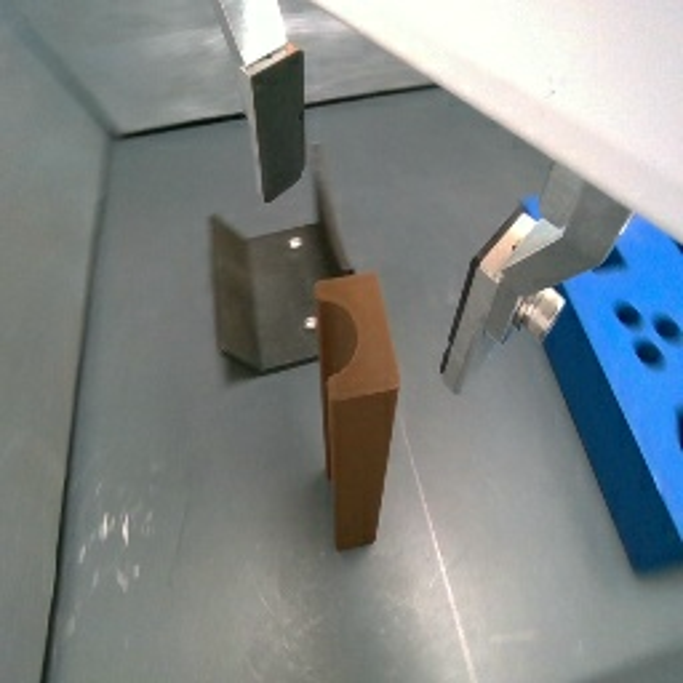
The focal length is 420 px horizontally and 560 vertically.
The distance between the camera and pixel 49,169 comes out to 41 cm.
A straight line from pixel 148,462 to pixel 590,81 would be 32 cm long.
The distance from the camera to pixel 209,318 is 38 cm.
